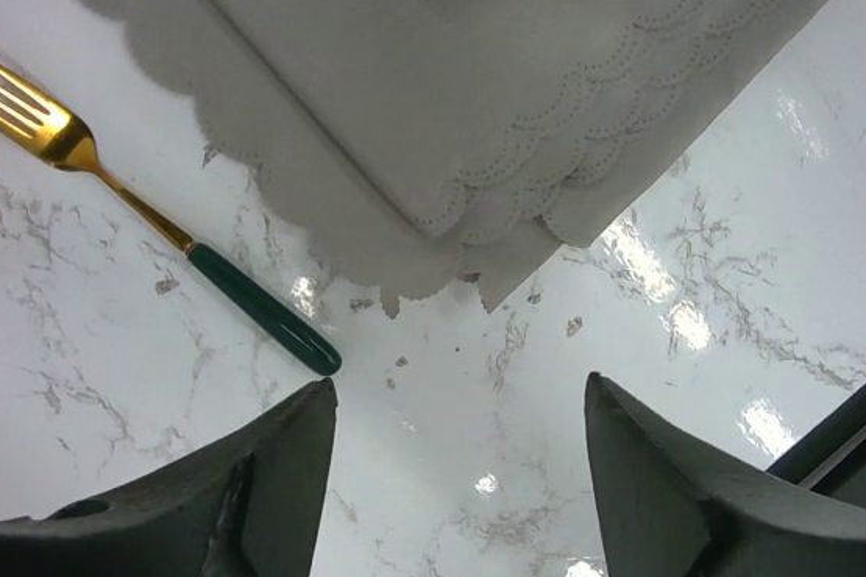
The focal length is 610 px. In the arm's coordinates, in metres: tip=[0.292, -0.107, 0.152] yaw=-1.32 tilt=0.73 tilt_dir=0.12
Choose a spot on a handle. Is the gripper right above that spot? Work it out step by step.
Handle: at (253, 298)
Where the gripper would land: (427, 309)
Offset right in the image ≈ -0.077 m
Offset up in the image ≈ 0.008 m
Image right, in the arm's axes = (cos(yaw), sin(yaw)) = (cos(-1.32), sin(-1.32)) = (0.248, -0.969)
Image up, in the arm's axes = (-sin(yaw), cos(yaw)) = (0.969, 0.248)
Move = offset right × image right + offset up × image up = -0.077 × (0.248, -0.969) + 0.008 × (0.969, 0.248) = (-0.011, 0.077) m
Goal = tip + move = (0.292, -0.107) + (-0.011, 0.077) = (0.281, -0.030) m
Length of the move = √((-0.011)² + 0.077²) = 0.078 m
Lined up (within 0.02 m)? 0.078 ≥ 0.02, so no
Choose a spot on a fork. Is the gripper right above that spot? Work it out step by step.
Fork: at (3, 99)
Where the gripper would land: (427, 309)
Offset right in the image ≈ -0.169 m
Offset up in the image ≈ 0.092 m
Image right, in the arm's axes = (cos(yaw), sin(yaw)) = (cos(-1.32), sin(-1.32)) = (0.248, -0.969)
Image up, in the arm's axes = (-sin(yaw), cos(yaw)) = (0.969, 0.248)
Move = offset right × image right + offset up × image up = -0.169 × (0.248, -0.969) + 0.092 × (0.969, 0.248) = (0.047, 0.187) m
Goal = tip + move = (0.292, -0.107) + (0.047, 0.187) = (0.339, 0.080) m
Length of the move = √(0.047² + 0.187²) = 0.193 m
Lined up (within 0.02 m)? 0.193 ≥ 0.02, so no
